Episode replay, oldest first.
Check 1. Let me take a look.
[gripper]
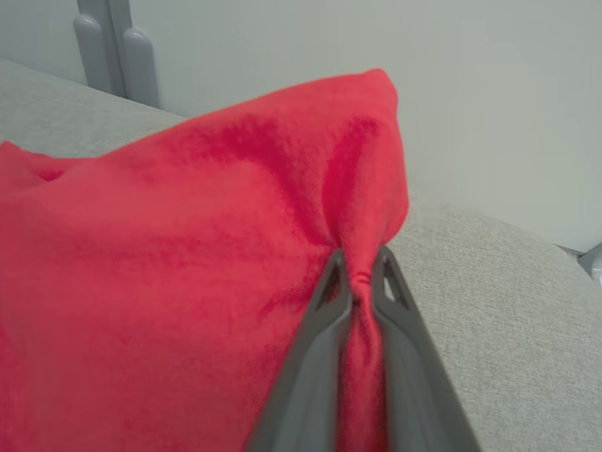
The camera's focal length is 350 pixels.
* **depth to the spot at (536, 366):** 20.5 cm.
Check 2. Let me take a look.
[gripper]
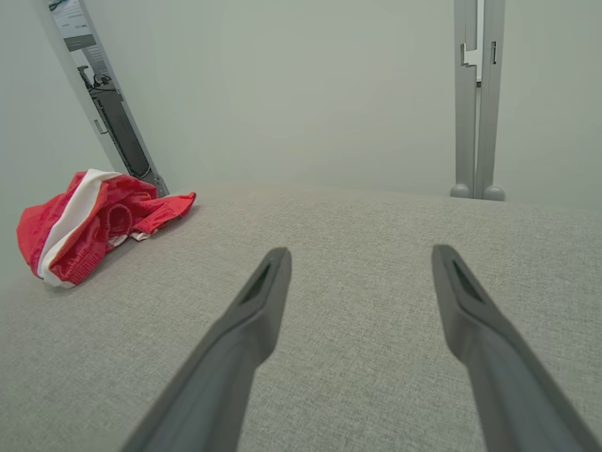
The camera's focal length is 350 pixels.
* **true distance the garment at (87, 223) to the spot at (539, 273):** 45.2 cm.
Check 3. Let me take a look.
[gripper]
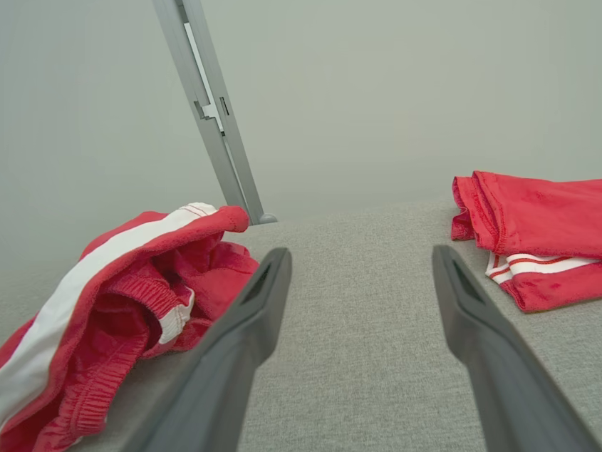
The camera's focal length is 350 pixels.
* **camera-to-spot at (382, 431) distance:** 19.4 cm.
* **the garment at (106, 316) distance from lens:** 24.6 cm.
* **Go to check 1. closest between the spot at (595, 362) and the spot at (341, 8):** The spot at (595, 362).
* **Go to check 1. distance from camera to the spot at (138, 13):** 50.2 cm.
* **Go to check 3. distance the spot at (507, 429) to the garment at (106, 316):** 25.0 cm.
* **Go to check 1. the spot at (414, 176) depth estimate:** 62.4 cm.
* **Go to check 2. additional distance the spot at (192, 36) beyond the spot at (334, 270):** 57.3 cm.
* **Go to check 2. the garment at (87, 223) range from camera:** 41.9 cm.
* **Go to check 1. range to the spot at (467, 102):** 49.8 cm.
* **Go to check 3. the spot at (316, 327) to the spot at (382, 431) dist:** 9.6 cm.
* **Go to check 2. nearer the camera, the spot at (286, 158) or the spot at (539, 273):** The spot at (539, 273).
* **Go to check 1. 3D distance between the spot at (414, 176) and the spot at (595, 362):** 44.4 cm.
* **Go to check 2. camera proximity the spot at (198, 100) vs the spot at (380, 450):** The spot at (380, 450).
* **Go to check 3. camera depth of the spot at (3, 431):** 21.7 cm.
